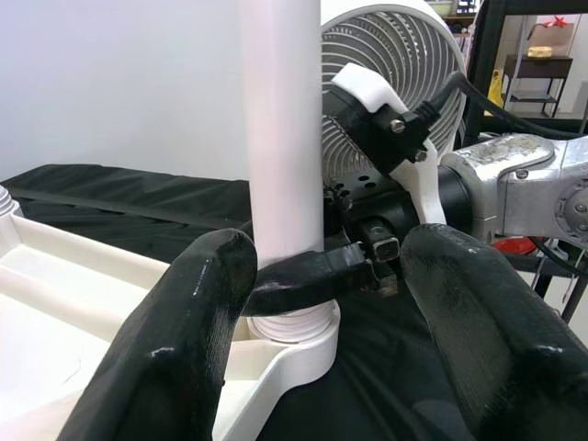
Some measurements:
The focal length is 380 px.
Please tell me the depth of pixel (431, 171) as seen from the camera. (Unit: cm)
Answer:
18.0 cm.
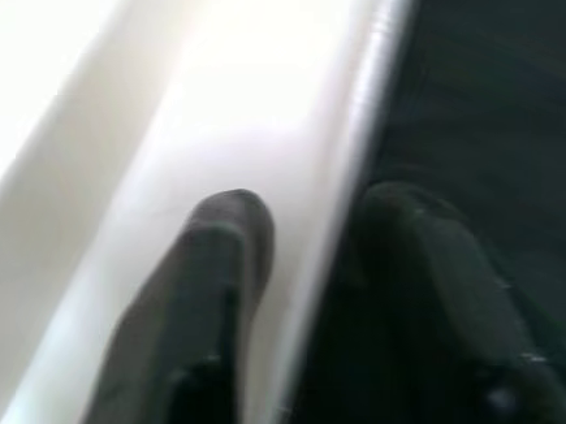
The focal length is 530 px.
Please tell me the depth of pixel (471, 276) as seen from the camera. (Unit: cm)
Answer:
6.7 cm.
